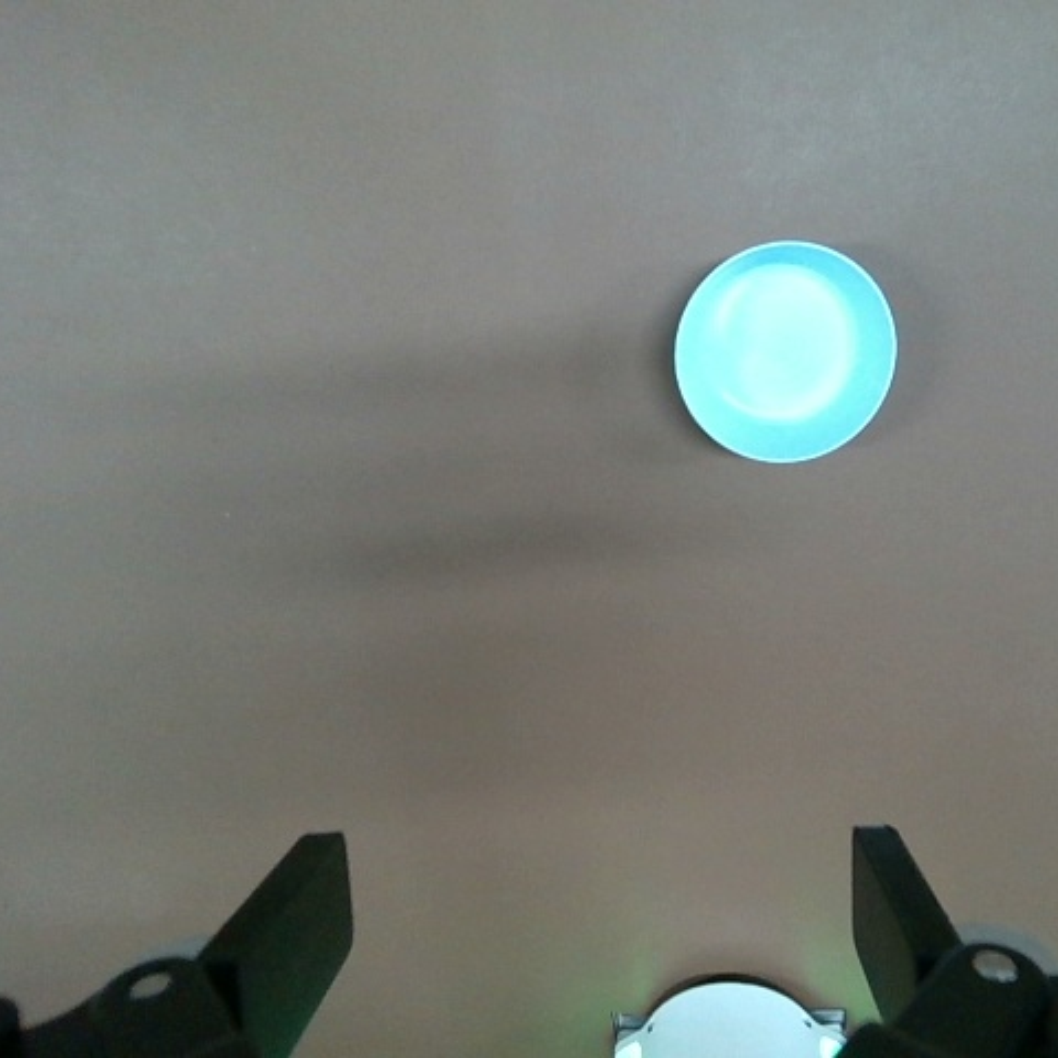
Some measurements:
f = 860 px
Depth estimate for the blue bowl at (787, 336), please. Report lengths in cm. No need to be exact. Close to 50 centimetres.
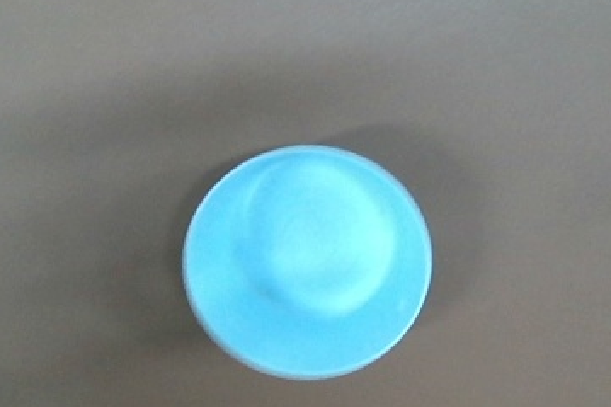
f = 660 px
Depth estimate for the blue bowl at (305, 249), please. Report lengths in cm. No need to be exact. Close to 36 centimetres.
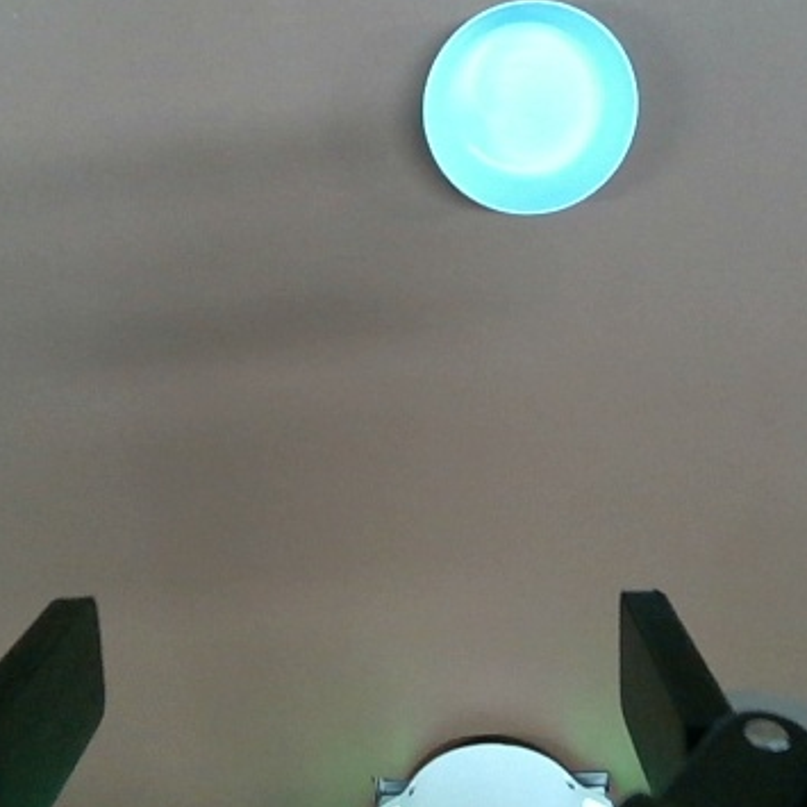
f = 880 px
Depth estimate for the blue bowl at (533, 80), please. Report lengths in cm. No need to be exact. Close to 53 centimetres.
